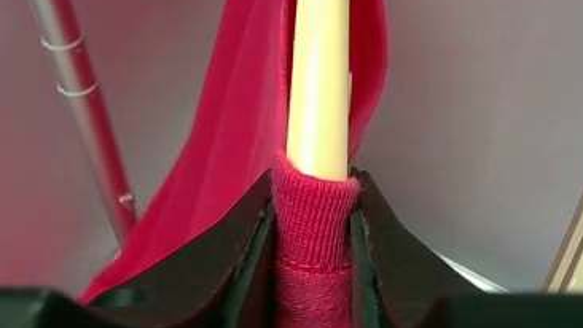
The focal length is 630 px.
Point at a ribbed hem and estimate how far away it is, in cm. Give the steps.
Location: (314, 206)
Edge pixels: (303, 268), (315, 179)
Size in the image = sqrt((315 - 303)**2 + (268 - 179)**2) = 90 px
Physical size ~ 1.5 cm
Distance = focal length * physical size / size in the image = 630 * 1.5 / 90 = 10.5 cm
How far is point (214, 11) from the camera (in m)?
0.517
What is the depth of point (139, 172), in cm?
51.7
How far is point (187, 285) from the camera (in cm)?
8.0
